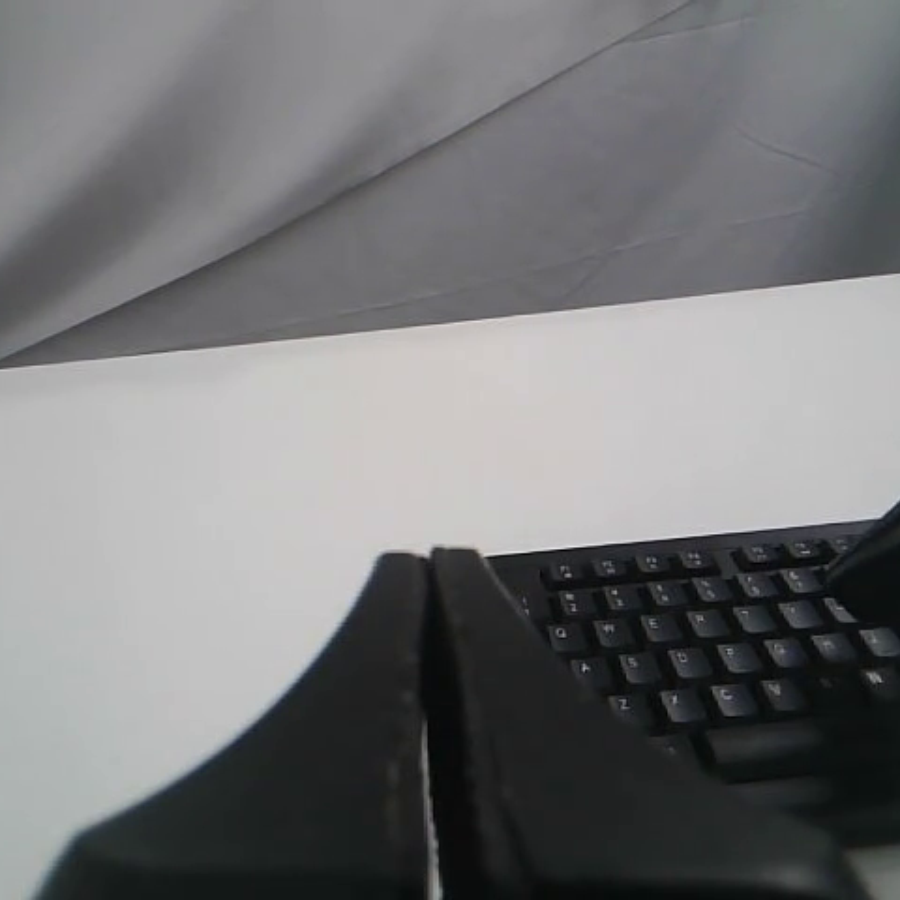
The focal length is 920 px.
<question>which way to nudge the arm for the keyboard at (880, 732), left or right</question>
<answer>right</answer>
<question>depth of the keyboard</question>
<answer>0.326 m</answer>
